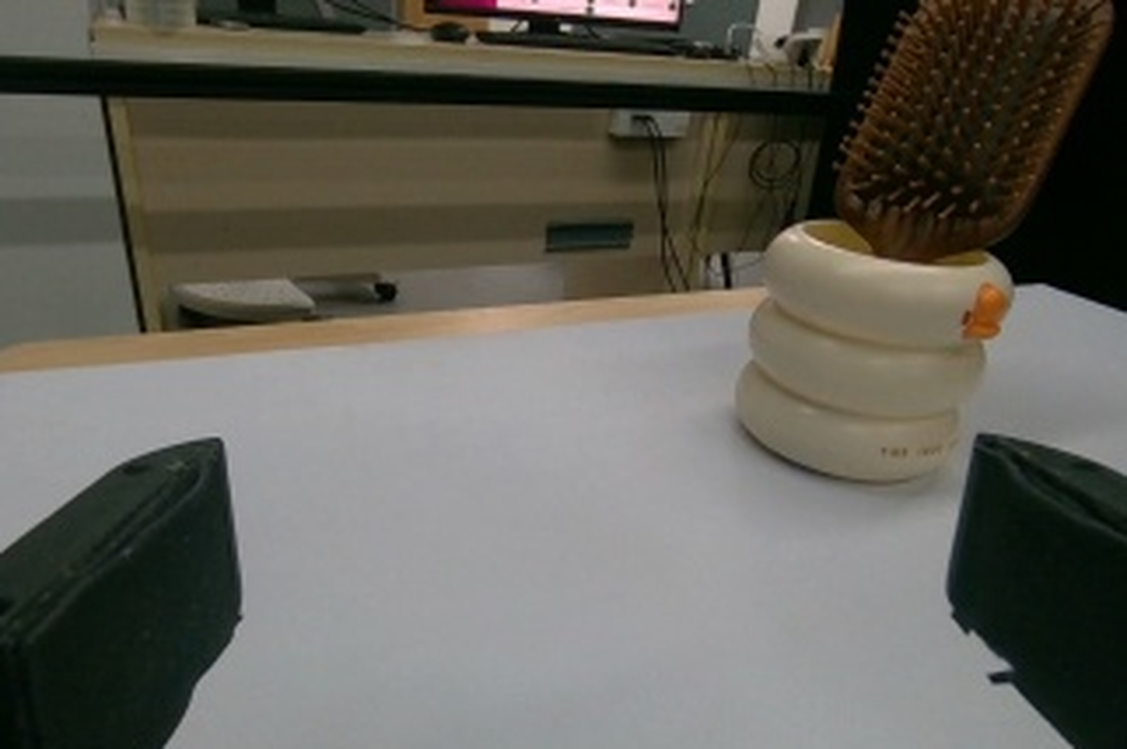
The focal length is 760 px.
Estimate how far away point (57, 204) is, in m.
1.21
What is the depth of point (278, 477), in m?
0.32
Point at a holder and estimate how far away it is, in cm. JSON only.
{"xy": [873, 369], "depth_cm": 31.4}
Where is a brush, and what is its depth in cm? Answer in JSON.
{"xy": [974, 113], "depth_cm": 31.6}
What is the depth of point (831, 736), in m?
0.22
